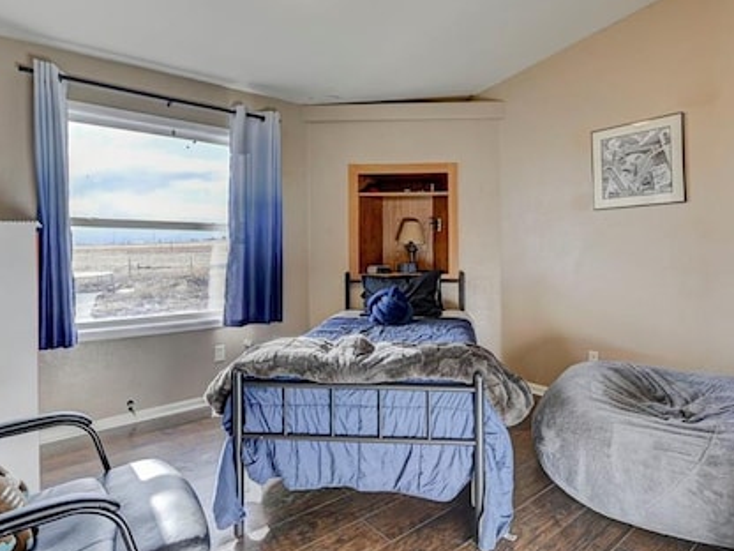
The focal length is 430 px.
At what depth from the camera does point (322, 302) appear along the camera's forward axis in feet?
12.8

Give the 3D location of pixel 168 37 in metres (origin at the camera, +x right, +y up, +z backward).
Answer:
(-1.20, 1.46, -2.66)

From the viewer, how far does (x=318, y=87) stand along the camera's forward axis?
3.43 meters

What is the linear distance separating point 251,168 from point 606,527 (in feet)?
10.3

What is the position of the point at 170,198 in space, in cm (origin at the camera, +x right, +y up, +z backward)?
(-142, 57, -323)

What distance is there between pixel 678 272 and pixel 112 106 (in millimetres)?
3763

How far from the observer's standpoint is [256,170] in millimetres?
3428

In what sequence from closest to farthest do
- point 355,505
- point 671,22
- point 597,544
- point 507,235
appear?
point 597,544 → point 355,505 → point 671,22 → point 507,235

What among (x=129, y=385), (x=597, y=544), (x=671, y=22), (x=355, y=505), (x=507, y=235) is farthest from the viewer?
(x=507, y=235)

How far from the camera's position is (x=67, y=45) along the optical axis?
2.69 metres

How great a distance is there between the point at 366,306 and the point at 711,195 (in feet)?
7.95

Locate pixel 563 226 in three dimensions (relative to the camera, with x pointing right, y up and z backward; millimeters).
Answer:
(1499, 373, -3127)

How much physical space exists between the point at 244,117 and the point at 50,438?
2.46 m

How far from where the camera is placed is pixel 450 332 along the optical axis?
2.76 metres

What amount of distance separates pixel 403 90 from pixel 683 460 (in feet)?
10.3

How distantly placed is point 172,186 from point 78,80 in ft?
2.69

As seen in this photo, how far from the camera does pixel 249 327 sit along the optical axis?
3.56m

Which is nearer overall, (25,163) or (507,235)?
(25,163)

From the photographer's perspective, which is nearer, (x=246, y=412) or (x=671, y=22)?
(x=246, y=412)

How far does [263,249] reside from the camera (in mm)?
3458

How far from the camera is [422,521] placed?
188cm

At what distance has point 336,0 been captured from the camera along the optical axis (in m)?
2.37

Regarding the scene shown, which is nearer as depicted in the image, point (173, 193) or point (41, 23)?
point (41, 23)
